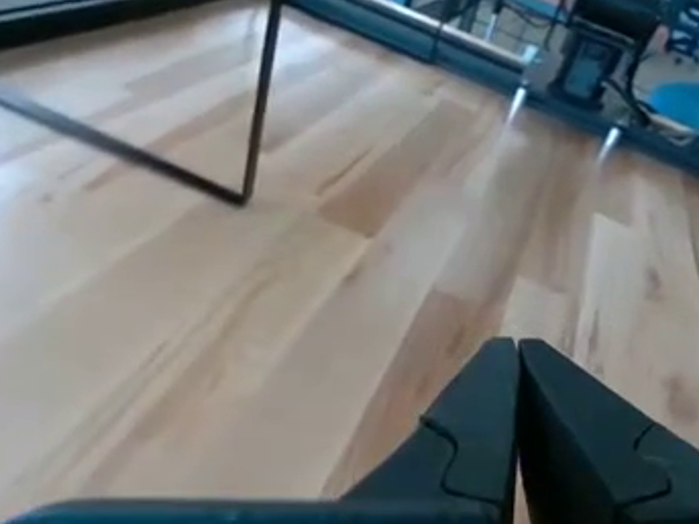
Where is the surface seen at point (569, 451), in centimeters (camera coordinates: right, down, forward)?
(2.4, 2.1, 7.0)

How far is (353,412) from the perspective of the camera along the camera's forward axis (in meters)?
0.29

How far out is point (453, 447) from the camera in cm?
6.7

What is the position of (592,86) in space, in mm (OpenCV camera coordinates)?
(259, -188, 672)

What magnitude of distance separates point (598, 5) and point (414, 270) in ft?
1.38

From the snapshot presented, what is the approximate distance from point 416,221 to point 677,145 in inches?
15.72

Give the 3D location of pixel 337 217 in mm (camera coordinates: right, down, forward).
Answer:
(-5, -27, 411)

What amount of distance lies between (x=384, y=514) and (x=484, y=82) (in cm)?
72.2

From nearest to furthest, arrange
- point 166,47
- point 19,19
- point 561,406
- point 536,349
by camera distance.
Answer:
1. point 561,406
2. point 536,349
3. point 19,19
4. point 166,47

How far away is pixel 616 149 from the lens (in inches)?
25.96

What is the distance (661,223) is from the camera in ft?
1.76

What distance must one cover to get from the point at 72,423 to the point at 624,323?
302 millimetres

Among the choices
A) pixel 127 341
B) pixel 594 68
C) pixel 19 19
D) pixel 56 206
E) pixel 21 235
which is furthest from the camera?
pixel 594 68

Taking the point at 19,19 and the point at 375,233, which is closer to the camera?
the point at 375,233

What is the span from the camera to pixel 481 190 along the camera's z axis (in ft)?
1.62

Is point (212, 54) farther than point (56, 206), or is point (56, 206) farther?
point (212, 54)

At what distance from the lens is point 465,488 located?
0.06 metres

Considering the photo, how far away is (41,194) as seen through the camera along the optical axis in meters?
0.36

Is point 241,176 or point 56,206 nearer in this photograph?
point 56,206

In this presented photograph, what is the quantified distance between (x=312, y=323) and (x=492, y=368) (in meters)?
0.24

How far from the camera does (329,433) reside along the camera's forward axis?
0.28 m

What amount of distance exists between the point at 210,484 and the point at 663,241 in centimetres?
41.0

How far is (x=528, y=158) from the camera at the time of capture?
572 mm
